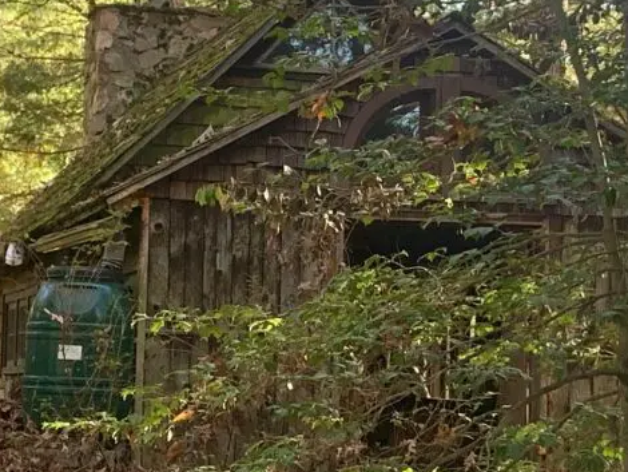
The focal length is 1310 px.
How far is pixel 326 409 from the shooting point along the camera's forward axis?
592 centimetres

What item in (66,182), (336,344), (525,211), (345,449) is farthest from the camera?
(66,182)

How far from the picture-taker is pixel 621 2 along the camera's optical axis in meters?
5.61

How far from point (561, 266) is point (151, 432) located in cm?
222

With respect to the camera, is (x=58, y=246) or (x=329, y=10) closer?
(x=329, y=10)

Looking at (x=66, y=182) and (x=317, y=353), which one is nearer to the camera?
(x=317, y=353)

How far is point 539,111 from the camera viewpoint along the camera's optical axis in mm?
5936

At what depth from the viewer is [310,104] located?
6794mm

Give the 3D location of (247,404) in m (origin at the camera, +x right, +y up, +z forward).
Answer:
(-0.34, -0.87, 6.92)

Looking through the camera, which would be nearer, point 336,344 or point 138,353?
point 336,344

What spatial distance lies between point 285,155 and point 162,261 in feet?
5.44

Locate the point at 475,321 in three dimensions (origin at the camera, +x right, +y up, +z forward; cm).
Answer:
(75, -40, 610)

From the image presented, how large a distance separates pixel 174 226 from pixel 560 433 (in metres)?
8.33

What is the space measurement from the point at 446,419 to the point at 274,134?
282 inches

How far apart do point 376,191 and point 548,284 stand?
4.14 feet

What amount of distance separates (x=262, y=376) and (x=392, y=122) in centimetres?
819

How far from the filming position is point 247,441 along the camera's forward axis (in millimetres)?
12722

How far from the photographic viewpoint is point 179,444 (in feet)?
22.7

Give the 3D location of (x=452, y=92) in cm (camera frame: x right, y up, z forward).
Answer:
(143, 148, 1350)

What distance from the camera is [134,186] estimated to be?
43.6 feet

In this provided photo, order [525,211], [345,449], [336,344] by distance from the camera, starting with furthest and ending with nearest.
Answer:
[525,211] > [345,449] > [336,344]

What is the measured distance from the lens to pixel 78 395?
1402 cm

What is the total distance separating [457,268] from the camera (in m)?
6.22
